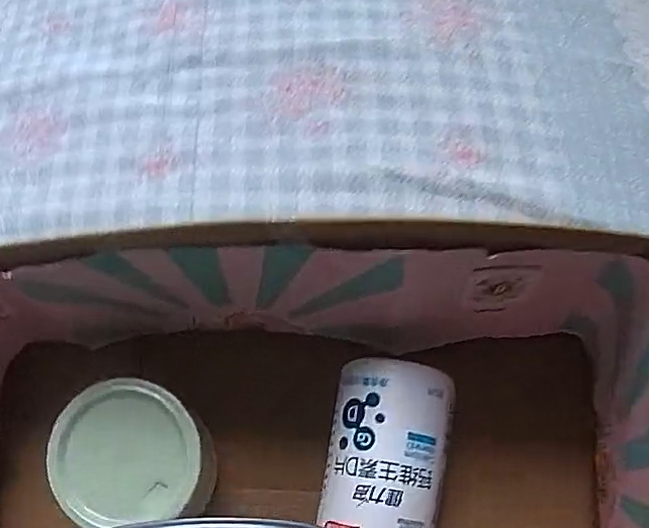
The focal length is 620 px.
Question: Depth check: is the pale green lidded jar at (126, 458) in front of the checked blue bedsheet at (303, 64) from the camera's point of view? True or false?
Answer: True

Question: i need the depth for point (594, 176)
Give it in centimeters. Number only.
Answer: 31

Question: What's the depth of point (89, 110) in this frame in centimeters? Number only.
Answer: 36

Question: camera to point (458, 408) distance pls
Give it in centimeters. Number only.
Answer: 27

Question: How far does the camera sit from point (638, 139) in centimeters? Number only.
Answer: 32

Question: please estimate depth for point (87, 182)
Give it in centimeters. Number only.
Answer: 34

Question: How far off is the pale green lidded jar at (126, 458) from the checked blue bedsheet at (303, 64) in centimeters? Number only.
Answer: 24

